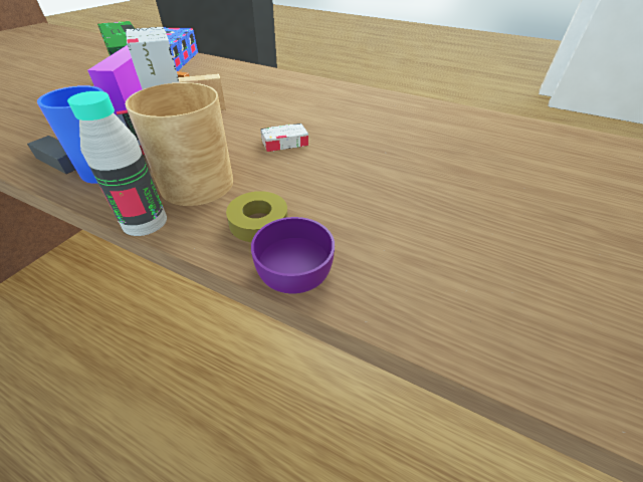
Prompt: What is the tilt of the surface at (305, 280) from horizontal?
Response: Around 87°

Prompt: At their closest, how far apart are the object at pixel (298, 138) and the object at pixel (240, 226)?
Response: Around 4.9 in

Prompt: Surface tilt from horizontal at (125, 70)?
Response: Around 89°

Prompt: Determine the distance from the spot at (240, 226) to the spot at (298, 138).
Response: Around 8.2 in

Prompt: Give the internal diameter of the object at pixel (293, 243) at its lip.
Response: Around 2.9 in

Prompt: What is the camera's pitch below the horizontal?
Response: Around 44°

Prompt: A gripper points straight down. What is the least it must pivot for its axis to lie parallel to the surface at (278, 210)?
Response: Around 90°

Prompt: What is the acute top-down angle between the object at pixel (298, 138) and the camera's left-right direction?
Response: Around 20°

